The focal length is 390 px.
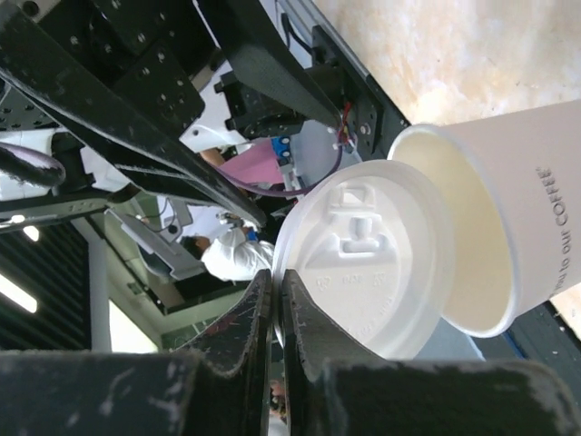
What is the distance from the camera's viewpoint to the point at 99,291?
463.3cm

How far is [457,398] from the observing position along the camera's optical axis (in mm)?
31

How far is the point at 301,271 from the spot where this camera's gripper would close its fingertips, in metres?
0.009

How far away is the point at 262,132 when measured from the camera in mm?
461

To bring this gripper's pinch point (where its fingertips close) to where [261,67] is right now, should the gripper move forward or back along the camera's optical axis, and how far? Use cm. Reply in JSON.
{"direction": "forward", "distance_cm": 4.3}

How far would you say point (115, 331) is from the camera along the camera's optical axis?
4649mm

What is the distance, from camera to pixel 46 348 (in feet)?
11.943

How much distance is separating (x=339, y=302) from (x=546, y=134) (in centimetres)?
10.0

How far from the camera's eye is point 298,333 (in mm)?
85

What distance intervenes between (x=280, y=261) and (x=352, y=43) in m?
0.385

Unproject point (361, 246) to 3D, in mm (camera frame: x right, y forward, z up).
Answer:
(29, 160, -12)

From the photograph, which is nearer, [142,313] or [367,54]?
[367,54]

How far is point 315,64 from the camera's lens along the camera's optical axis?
1.762ft

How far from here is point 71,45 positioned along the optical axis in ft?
0.534

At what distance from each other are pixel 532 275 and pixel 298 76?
0.127 meters

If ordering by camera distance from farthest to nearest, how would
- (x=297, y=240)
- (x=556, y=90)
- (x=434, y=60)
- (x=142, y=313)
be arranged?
(x=142, y=313) > (x=434, y=60) > (x=556, y=90) > (x=297, y=240)

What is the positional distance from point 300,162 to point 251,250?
7.435 feet

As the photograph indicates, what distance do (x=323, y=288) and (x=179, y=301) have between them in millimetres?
5279

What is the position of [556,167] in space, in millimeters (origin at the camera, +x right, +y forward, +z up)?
(92, 135, 17)

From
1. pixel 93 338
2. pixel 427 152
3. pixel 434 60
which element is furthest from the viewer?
pixel 93 338

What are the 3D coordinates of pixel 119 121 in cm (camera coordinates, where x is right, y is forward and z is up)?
(-6.7, 15.3, 3.8)

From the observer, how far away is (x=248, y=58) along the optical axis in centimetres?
19.3

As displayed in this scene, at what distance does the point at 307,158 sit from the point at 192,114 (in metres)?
0.630

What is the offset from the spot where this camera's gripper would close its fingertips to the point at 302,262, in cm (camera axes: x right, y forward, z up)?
(0.9, 0.1, 0.5)

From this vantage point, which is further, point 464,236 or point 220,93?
point 220,93

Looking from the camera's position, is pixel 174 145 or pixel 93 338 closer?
pixel 174 145

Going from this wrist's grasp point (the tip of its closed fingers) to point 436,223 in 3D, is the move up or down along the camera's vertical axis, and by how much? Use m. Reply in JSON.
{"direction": "up", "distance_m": 0.019}
